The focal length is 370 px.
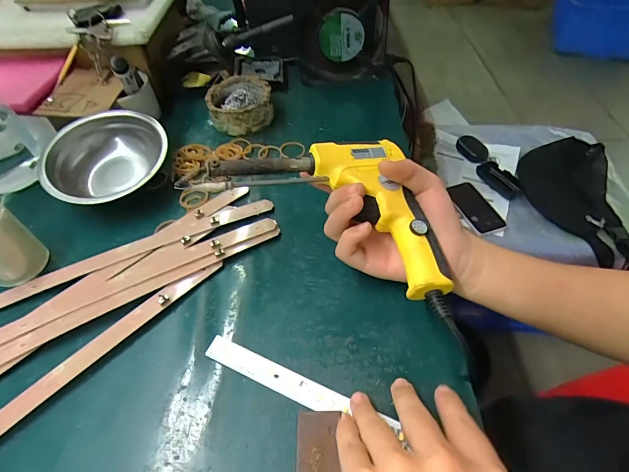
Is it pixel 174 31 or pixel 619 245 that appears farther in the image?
pixel 619 245

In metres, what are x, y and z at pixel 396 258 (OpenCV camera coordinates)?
(0.068, 0.019, 0.305)

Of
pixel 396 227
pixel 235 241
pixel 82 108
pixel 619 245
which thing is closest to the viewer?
pixel 396 227

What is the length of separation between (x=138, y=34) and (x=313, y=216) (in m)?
0.337

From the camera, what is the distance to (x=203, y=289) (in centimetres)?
32.6

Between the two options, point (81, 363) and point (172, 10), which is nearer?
point (81, 363)

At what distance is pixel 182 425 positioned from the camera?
0.848 feet

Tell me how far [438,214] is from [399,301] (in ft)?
0.257

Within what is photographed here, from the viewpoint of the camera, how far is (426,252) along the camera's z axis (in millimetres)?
271

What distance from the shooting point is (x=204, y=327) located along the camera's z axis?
30.3 cm

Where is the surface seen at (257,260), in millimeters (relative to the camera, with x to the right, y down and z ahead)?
(-53, 23, 344)

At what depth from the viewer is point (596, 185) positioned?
35.35 inches

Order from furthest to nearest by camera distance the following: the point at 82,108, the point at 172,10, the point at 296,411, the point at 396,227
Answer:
the point at 172,10
the point at 82,108
the point at 396,227
the point at 296,411

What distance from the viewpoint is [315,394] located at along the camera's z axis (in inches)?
10.41

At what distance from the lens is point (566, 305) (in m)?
0.295

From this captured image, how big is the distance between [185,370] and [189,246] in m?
0.118

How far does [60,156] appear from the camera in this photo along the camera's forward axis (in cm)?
40.4

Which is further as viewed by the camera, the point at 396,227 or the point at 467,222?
the point at 467,222

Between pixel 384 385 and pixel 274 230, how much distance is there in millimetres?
173

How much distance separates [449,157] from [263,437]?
90.2cm

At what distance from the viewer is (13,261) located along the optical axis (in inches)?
13.31

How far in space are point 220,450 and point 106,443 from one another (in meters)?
0.081

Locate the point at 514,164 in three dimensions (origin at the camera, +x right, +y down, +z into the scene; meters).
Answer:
(0.495, -0.178, 0.910)
